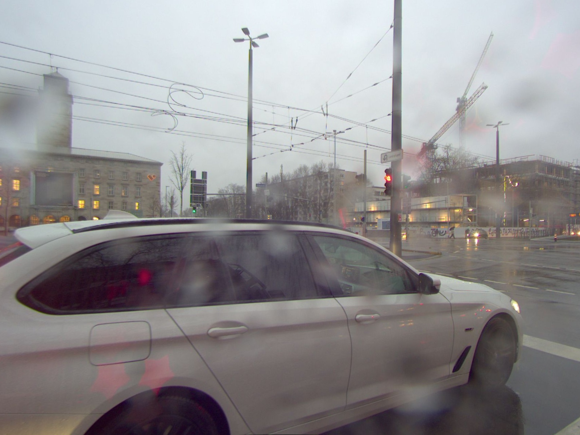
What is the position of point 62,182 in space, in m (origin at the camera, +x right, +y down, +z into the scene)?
(-30.08, -4.43, 46.96)

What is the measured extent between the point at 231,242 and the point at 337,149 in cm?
1358

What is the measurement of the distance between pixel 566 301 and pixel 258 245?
23.1ft

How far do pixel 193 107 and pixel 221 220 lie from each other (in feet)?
2.31

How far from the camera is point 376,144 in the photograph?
1511cm

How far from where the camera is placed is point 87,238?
1.77m

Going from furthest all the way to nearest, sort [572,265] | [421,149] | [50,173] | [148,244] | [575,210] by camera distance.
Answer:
[575,210] > [50,173] > [421,149] > [572,265] > [148,244]

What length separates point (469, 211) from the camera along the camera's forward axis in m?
74.8

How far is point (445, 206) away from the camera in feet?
248

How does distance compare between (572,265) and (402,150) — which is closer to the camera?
(572,265)

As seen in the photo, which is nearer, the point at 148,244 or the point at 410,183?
the point at 148,244

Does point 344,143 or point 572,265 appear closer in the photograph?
point 572,265

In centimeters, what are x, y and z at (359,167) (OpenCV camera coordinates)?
(299, -206, 1541)

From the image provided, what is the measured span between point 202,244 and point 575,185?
49201 millimetres

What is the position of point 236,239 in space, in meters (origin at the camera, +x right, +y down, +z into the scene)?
(-0.33, 0.13, 2.21)

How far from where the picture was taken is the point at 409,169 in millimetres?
14603

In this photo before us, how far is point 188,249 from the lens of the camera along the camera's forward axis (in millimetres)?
2139

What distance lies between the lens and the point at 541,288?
778 cm

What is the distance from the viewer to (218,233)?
2168 mm

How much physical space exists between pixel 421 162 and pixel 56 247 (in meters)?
14.5

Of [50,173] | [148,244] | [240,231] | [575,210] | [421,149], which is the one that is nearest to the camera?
[148,244]

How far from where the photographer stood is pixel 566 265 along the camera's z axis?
1205cm

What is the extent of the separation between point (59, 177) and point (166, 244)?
53.9m
